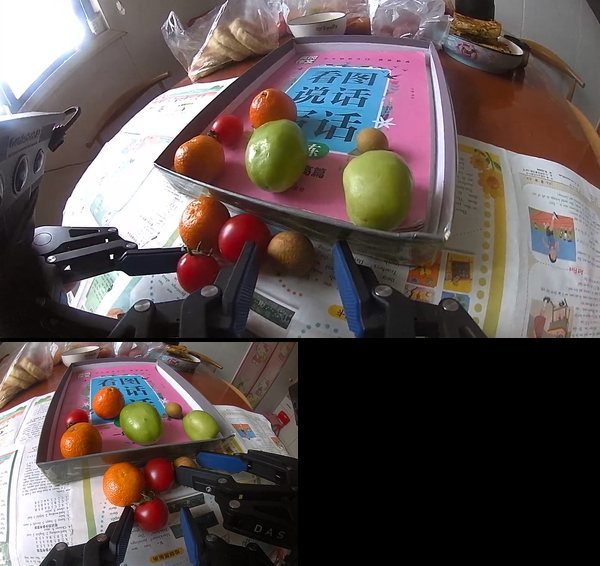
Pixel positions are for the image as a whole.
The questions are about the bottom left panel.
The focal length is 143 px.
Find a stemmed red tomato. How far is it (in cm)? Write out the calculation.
Pixel: (151, 516)
Edge pixels: (144, 502), (159, 530)
Apparent size = sqrt((159 - 144)^2 + (530 - 502)^2) = 32 px
True size: about 2.6 cm
Distance from the camera = focal length * true size / apparent size = 143 * 2.6 / 32 = 11.6 cm
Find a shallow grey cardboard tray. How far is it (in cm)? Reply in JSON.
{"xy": [73, 470], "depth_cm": 11.2}
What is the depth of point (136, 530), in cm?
12.0
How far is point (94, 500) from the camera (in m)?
0.13
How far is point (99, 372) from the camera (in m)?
0.25
